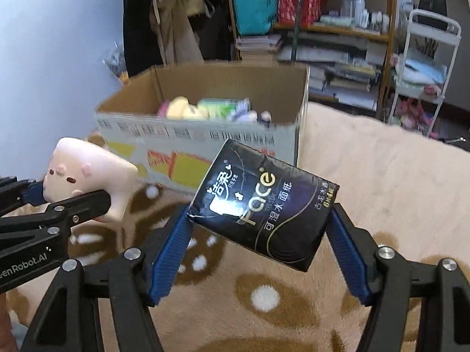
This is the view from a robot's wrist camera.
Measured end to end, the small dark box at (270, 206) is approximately 6.3 cm.
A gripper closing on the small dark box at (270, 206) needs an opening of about 4.4 cm.
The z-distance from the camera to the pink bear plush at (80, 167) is 12.7 cm.
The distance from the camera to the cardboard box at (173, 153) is 22.9 cm.
